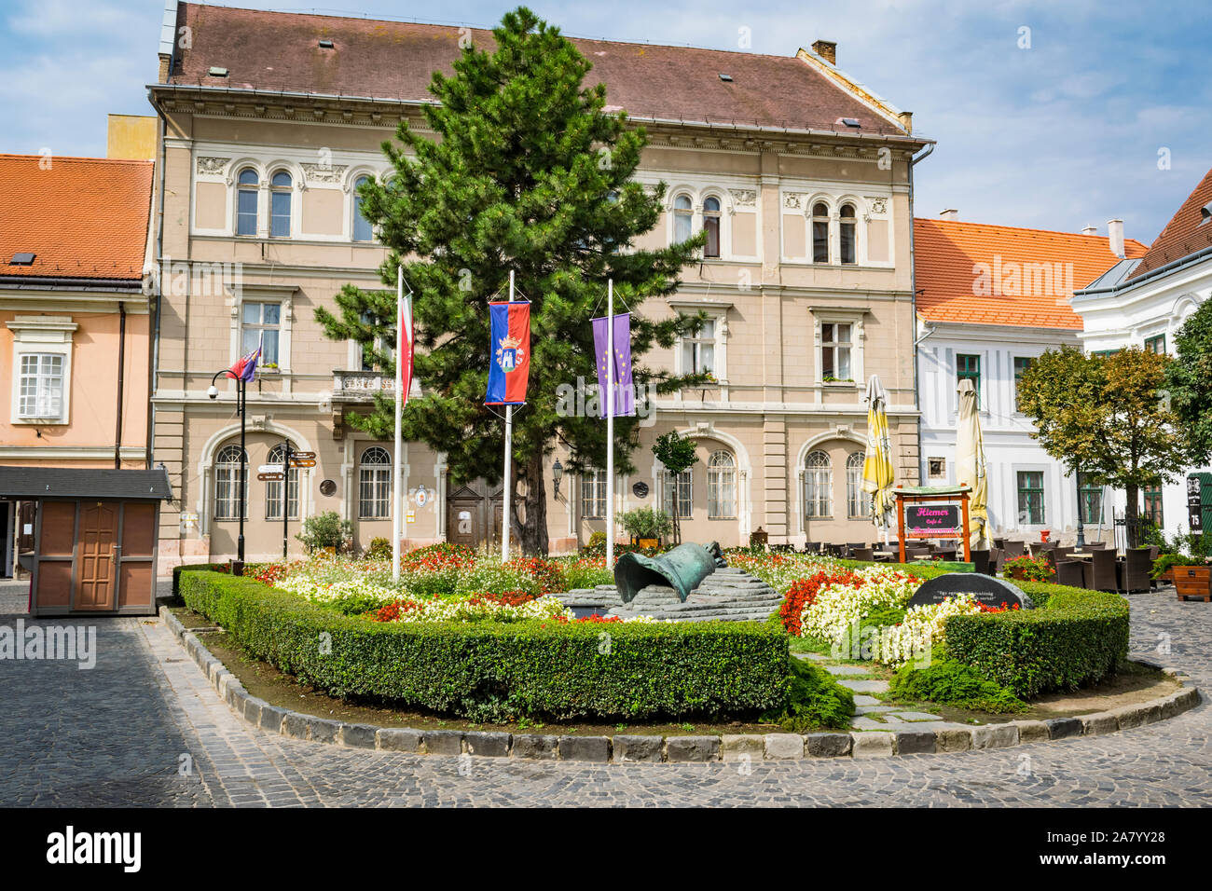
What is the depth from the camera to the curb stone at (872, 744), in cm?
789.8
